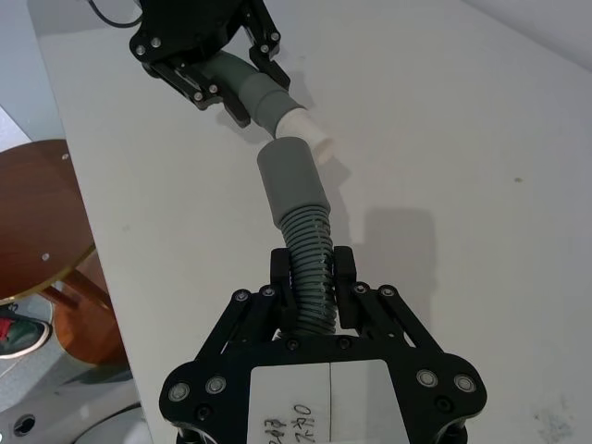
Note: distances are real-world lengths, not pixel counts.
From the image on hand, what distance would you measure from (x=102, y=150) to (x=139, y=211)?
0.092 metres

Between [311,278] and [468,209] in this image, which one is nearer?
[311,278]

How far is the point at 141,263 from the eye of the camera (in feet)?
0.900

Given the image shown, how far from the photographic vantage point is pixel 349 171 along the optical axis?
308 mm

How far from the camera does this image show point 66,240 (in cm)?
62.0

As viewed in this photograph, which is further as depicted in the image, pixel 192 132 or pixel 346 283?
pixel 192 132

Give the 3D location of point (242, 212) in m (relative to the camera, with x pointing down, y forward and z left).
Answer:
(-0.008, 0.287, 0.043)

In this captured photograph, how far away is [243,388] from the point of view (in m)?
0.103

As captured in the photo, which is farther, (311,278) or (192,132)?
(192,132)

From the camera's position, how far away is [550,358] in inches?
8.51

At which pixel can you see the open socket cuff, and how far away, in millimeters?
(291,180), 176 millimeters

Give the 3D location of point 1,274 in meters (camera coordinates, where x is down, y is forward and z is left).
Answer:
(0.087, 0.599, 0.493)

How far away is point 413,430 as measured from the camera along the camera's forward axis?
91 mm

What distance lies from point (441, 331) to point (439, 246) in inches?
2.41

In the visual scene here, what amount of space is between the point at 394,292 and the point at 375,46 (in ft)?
1.052

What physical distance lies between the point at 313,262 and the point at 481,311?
0.141 metres

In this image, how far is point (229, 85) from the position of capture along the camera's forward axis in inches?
8.35

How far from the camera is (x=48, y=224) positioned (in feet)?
2.104
